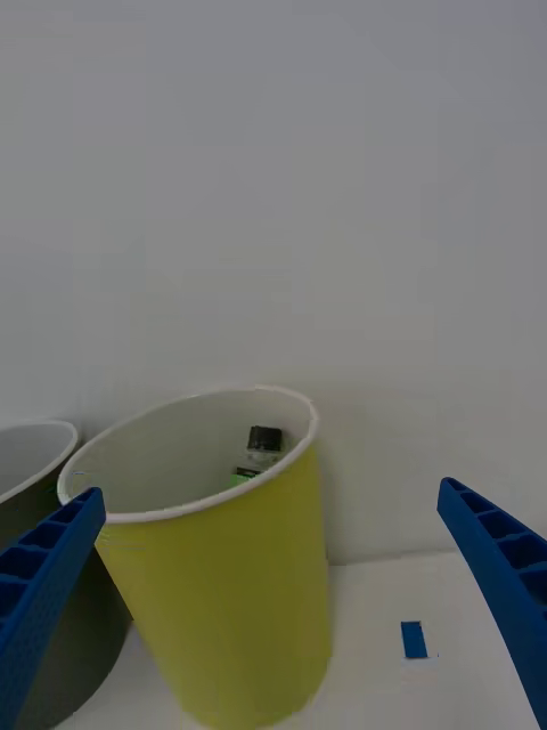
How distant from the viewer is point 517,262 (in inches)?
15.12

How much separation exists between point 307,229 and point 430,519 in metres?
0.328

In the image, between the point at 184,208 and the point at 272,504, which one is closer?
the point at 272,504

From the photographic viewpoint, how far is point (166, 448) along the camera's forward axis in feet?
1.444

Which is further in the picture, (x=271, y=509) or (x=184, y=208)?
(x=184, y=208)

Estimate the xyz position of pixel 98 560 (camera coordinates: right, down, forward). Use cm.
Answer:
(-16.7, 18.8, 42.8)

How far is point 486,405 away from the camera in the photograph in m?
0.429

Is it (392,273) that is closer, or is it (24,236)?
(392,273)

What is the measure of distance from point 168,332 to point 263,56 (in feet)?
0.831

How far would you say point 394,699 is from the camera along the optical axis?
355 mm

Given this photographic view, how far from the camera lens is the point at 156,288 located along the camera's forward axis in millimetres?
431

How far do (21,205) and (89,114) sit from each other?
0.109 metres

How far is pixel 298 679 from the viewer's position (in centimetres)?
35.5

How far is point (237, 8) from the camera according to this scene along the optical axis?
1.164 ft

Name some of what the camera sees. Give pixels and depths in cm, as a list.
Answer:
- gray bin (88, 639): 40.5 cm
- light green bin (234, 592): 29.8 cm
- green plastic bottle (259, 456): 43.0 cm

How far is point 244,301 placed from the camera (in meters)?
0.422

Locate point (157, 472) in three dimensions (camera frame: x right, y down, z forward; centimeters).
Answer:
(-11.0, 10.3, 43.1)

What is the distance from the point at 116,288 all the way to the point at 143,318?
0.127 ft
